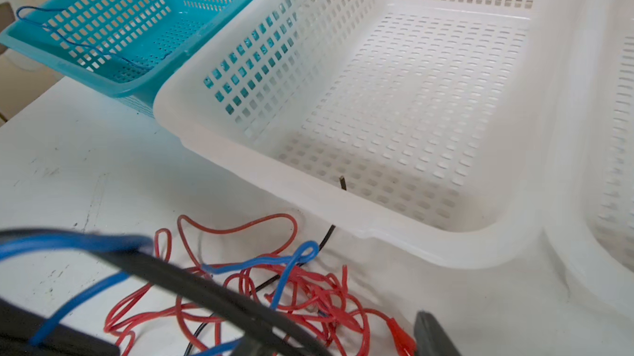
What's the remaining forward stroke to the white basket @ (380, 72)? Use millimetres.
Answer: about 289 millimetres
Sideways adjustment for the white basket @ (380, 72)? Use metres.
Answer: right by 0.046 metres
